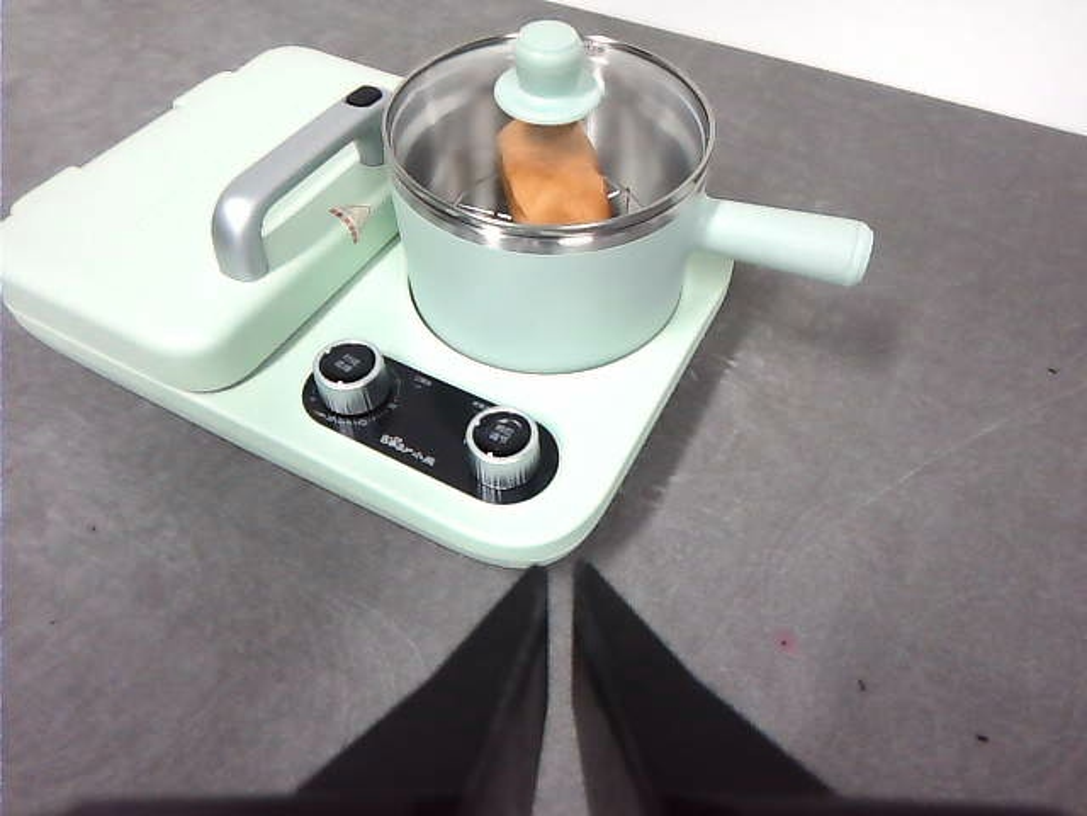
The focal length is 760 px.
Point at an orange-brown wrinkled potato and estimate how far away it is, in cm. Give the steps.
Location: (549, 165)
Opposite edges: (502, 175), (598, 168)
Span in pixels = √((598 − 502)² + (175 − 168)²) = 96 px
Physical span ≈ 4.8 cm
Distance from the camera = focal length × physical span / span in pixels = 760 × 4.8 / 96 = 38.0 cm
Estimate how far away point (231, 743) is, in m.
0.329
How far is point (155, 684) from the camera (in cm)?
34.4
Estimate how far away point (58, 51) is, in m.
0.689
